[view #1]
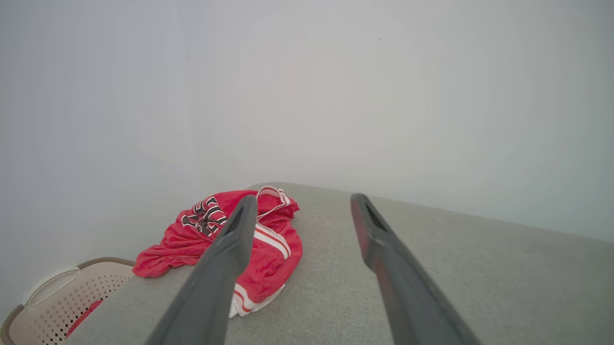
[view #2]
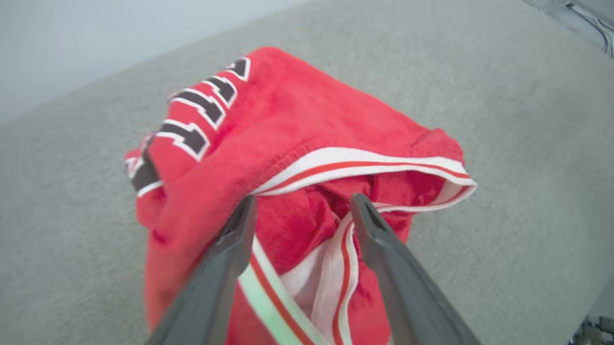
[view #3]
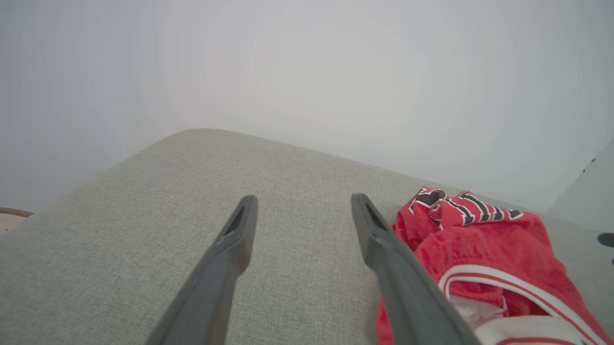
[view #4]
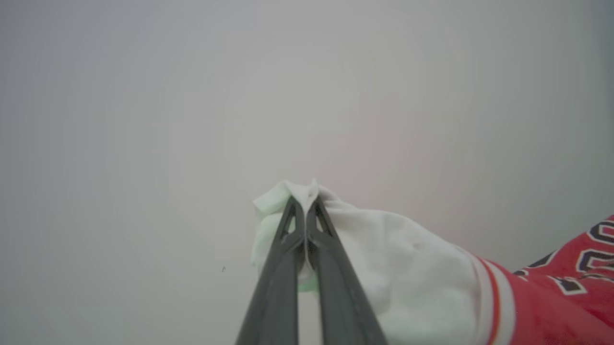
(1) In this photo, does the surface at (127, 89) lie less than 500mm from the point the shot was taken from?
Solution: Yes
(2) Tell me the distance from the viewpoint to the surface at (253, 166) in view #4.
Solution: Somewhere near 377mm.
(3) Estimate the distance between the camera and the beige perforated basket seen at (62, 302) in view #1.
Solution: The camera is 505mm from the beige perforated basket seen at (62, 302) in view #1.
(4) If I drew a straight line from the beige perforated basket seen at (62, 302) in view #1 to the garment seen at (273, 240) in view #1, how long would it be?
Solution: It's about 619mm.
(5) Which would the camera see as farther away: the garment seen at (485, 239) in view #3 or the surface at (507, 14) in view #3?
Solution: The surface at (507, 14) in view #3 is further.
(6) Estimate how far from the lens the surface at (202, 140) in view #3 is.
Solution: Somewhere near 452mm.
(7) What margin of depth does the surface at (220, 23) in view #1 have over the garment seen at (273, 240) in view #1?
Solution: 360mm behind.
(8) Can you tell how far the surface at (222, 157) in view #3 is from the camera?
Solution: That's 399mm.
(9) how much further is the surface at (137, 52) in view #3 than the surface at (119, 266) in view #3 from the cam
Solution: That's about 370mm.
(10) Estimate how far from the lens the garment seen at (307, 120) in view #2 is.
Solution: Roughly 133mm from the viewpoint.
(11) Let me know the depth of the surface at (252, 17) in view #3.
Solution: That's 518mm.
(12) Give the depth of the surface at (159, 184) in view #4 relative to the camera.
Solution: That's 361mm.
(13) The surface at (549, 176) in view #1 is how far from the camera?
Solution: Roughly 540mm from the viewpoint.
